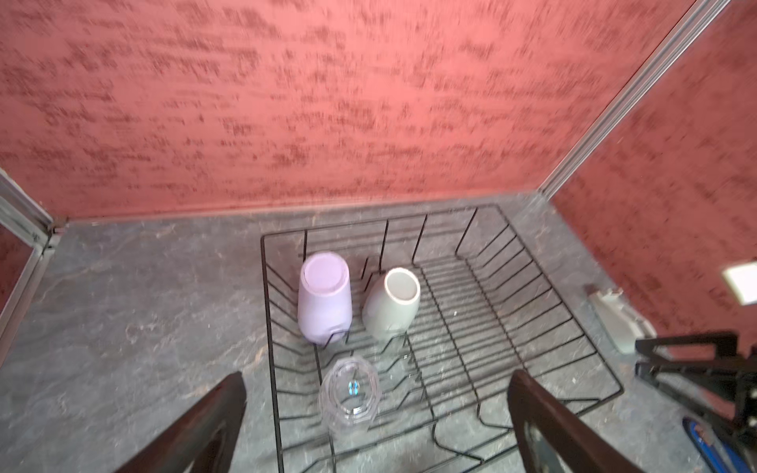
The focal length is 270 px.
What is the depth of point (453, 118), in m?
0.546
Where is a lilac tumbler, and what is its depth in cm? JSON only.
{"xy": [324, 299], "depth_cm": 32.4}
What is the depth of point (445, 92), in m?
0.494
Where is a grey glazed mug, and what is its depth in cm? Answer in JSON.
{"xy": [390, 309], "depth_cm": 36.9}
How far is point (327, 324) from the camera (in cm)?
36.7
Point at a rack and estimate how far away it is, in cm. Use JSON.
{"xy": [495, 322], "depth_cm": 52.0}
